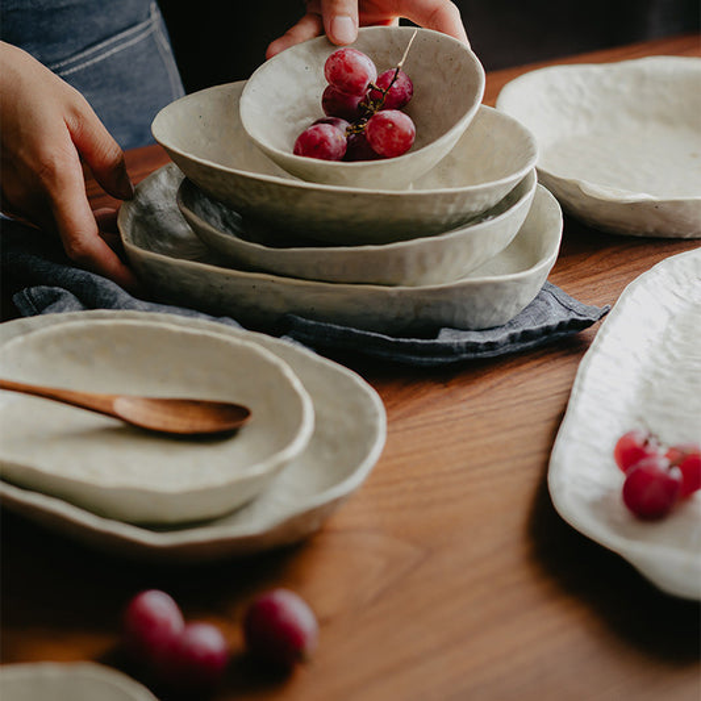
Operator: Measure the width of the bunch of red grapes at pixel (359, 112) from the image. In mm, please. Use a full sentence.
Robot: The real-world width of the bunch of red grapes at pixel (359, 112) is close to 52 mm.
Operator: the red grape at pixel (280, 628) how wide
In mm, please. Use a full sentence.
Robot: The real-world width of the red grape at pixel (280, 628) is close to 24 mm.
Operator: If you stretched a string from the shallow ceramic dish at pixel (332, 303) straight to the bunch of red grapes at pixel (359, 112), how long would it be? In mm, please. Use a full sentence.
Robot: The distance from the shallow ceramic dish at pixel (332, 303) to the bunch of red grapes at pixel (359, 112) is 109 mm.
